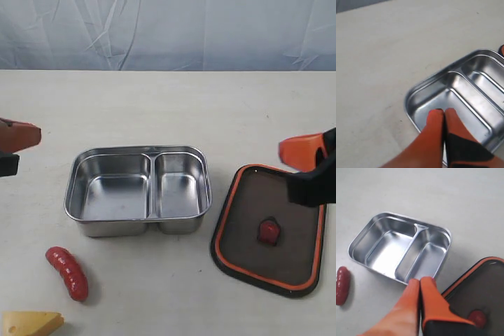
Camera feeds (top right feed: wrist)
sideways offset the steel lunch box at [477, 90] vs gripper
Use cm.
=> About 6.2 cm right.
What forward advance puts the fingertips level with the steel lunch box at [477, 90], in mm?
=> Estimated 180 mm.
